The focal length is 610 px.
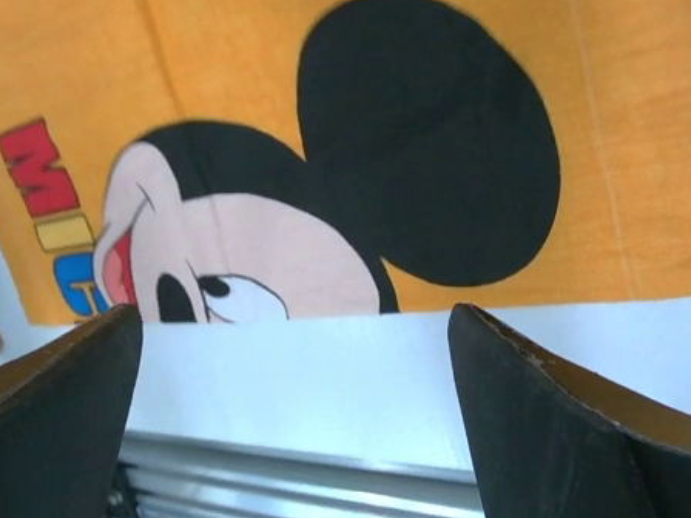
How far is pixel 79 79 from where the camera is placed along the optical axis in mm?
411

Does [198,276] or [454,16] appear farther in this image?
[198,276]

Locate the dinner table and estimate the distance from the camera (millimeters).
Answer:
(326, 384), 418 millimeters

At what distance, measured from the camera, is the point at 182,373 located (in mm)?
490

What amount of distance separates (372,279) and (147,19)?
21.3 centimetres

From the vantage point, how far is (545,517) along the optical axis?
0.096 metres

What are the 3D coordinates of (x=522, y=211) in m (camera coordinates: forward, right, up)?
(0.304, 0.087, 0.024)

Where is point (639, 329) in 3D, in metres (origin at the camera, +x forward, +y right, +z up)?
(0.303, 0.142, -0.034)

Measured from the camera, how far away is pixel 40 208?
0.493 meters

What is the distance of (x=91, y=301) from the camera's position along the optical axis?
0.509 m

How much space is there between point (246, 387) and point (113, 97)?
0.232 m

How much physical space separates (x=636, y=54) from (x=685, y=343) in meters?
0.137

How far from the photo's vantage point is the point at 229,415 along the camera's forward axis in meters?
0.482

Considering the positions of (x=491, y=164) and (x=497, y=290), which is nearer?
(x=491, y=164)

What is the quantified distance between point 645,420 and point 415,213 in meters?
0.254

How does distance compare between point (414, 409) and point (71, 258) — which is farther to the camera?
point (71, 258)

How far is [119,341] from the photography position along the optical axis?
0.129m

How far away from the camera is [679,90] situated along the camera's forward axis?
0.253 m
